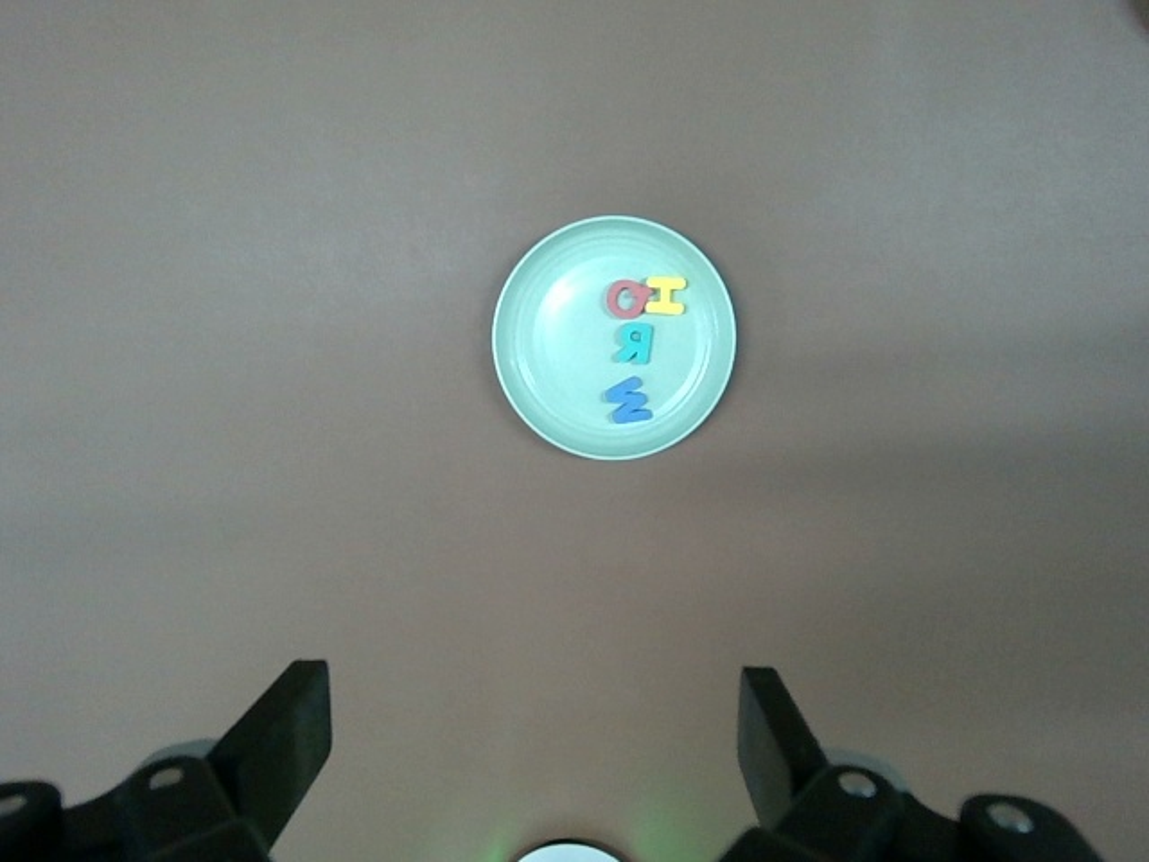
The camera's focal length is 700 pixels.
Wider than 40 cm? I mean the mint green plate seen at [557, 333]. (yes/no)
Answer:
no
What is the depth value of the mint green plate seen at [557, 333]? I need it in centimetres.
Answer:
59.0 cm
